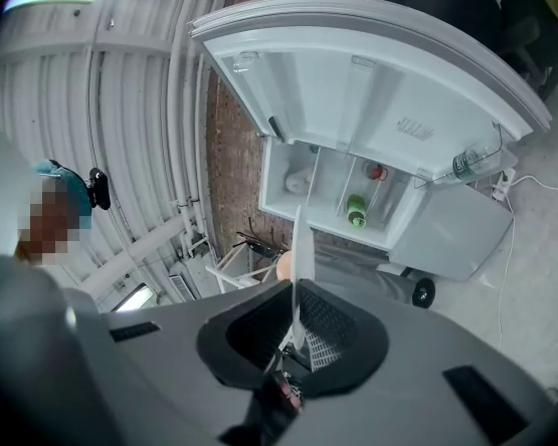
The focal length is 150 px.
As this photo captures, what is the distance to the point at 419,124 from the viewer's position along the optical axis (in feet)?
0.77

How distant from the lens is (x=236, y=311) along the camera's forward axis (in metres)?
0.07

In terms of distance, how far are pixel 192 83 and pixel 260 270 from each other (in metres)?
2.02

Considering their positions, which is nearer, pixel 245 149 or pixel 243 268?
pixel 245 149

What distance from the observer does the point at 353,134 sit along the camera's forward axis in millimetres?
398

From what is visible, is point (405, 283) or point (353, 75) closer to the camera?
point (353, 75)

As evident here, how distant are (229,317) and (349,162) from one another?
111.9cm

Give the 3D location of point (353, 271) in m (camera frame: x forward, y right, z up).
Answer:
(0.987, 0.520, -0.357)

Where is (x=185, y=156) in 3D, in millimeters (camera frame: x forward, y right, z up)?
(1372, -977, 663)

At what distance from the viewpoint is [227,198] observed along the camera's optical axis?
178.1 centimetres

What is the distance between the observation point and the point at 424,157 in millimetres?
331

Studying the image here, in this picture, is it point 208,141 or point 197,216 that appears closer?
point 208,141

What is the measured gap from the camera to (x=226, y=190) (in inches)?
67.92

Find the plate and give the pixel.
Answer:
(298, 248)

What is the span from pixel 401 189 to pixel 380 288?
0.75 meters

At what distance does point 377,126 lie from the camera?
0.32m

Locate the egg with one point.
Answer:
(284, 266)

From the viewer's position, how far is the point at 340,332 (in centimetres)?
6.9

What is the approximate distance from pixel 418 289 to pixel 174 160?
2.59 meters
